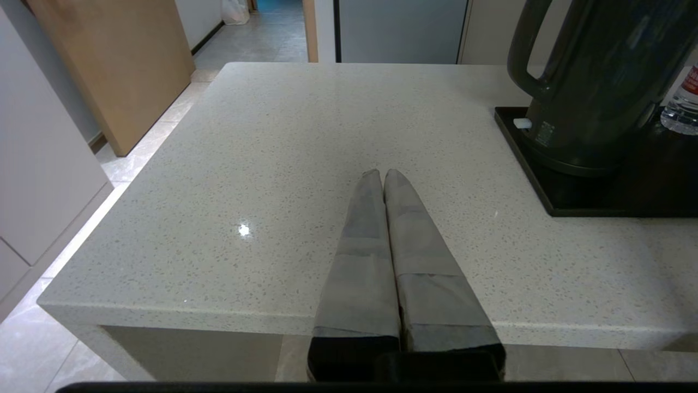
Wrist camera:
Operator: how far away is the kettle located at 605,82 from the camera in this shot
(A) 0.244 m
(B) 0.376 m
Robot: B
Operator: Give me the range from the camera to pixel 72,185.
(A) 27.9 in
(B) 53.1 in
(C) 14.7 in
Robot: B
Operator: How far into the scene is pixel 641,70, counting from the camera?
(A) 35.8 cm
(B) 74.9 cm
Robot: A
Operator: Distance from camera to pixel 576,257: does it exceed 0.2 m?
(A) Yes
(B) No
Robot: A
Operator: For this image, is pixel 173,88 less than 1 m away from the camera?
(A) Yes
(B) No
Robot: B
